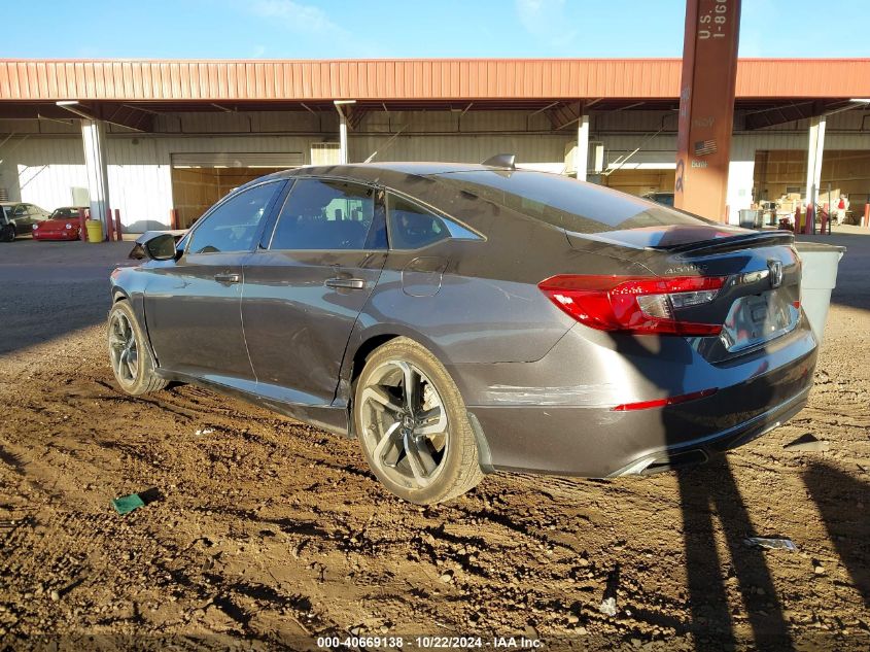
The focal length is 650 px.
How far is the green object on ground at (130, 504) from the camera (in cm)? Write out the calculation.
Edge pixels: (113, 508), (142, 498)
True size ≈ 13.9 cm
Apparent size = √((142 − 113)² + (508 − 498)²) = 31 px
Distance = focal length × true size ÷ apparent size = 650 × 13.9 ÷ 31 = 291.5 cm
